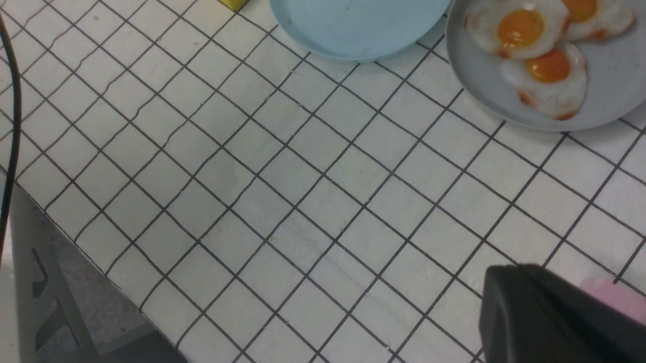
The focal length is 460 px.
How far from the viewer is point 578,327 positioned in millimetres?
85

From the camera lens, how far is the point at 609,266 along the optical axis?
0.362 meters

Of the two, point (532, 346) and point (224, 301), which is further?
point (224, 301)

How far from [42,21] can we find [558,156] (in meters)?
0.564

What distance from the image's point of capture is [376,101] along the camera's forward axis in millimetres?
434

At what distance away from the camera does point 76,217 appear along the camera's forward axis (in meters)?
0.439

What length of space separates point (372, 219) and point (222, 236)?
0.445 ft

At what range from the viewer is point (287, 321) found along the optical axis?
1.254 feet

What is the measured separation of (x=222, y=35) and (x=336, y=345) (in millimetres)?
331

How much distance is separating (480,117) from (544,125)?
0.176 ft

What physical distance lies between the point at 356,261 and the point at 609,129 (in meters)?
0.246

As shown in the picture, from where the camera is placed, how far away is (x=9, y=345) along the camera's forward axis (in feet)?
1.514

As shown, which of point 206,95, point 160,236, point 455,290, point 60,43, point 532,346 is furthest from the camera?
point 60,43

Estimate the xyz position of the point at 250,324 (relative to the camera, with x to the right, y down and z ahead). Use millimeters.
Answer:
(-69, 113, 386)

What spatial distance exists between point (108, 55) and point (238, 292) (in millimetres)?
299

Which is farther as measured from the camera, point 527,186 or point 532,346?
point 527,186

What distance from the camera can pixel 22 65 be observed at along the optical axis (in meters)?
0.506

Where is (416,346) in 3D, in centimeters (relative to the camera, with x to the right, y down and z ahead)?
(6.6, 12.4, 36.3)

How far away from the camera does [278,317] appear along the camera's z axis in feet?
1.260

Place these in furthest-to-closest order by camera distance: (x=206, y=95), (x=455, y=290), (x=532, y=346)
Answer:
1. (x=206, y=95)
2. (x=455, y=290)
3. (x=532, y=346)

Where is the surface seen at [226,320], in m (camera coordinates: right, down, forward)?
(-0.090, 0.111, 0.389)

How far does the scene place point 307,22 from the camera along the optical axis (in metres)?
0.469

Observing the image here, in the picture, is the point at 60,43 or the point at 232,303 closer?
the point at 232,303
